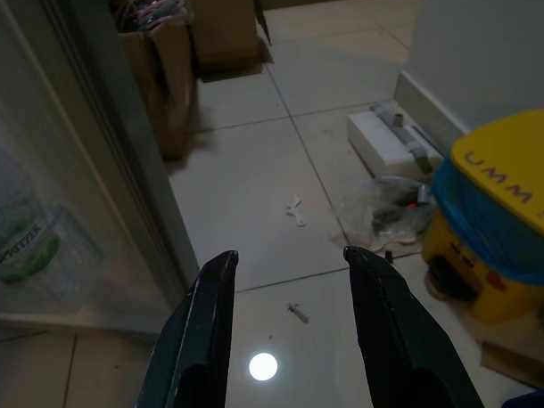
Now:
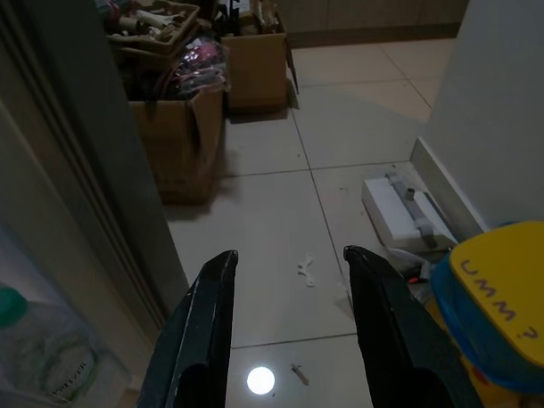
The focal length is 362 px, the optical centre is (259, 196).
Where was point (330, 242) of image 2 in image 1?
[318, 181]
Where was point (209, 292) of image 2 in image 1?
on the gripper
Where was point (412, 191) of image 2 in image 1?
[400, 116]
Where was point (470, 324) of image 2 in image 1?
[481, 221]
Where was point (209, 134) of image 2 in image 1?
[177, 80]
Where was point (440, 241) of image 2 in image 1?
[435, 164]
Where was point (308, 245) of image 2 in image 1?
[295, 187]
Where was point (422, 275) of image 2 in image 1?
[420, 200]
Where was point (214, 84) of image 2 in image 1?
[176, 15]
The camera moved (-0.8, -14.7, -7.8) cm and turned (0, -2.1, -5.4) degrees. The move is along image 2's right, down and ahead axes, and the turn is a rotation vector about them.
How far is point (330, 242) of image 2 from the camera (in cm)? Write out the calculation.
Match in image 1: (318, 181)
Lens distortion: small
Corrected for the turn = (318, 181) rotated by (0, 2.1, 5.4) degrees = (333, 187)
Shift in y = 187 - 242 = -55 px
Pixels from centre = 187 - 196 = -9 px
Depth = (focal length × move down - pixels from centre × move ahead) / shift = (362 × (-14.7) - (-9) × (-7.8)) / (-55) = (-5321.4 - 70.2) / (-55) = -5391.6 / (-55) = 98.0 cm
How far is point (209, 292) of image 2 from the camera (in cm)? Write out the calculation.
Match in image 1: it moves with the camera, so can't triangulate
Depth by eye ≈ 8.4 cm
